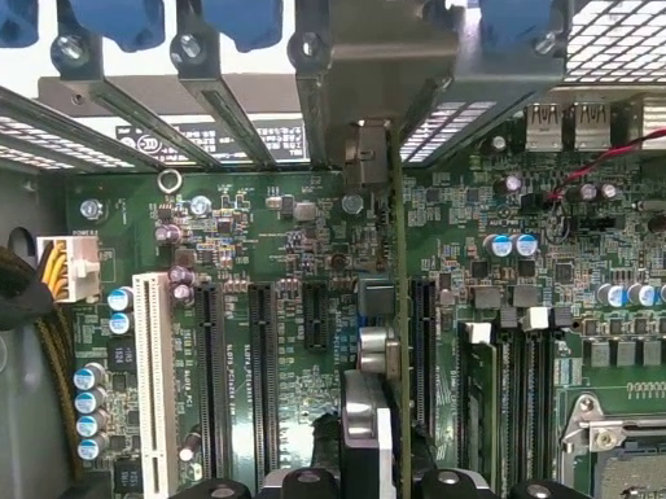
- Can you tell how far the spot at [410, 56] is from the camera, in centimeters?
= 9.0
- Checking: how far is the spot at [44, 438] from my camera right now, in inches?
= 7.3
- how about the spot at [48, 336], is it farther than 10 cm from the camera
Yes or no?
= yes
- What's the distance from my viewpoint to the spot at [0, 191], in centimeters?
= 16.9
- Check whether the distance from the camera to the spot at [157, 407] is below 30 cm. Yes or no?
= yes
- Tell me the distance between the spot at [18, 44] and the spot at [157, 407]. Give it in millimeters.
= 138
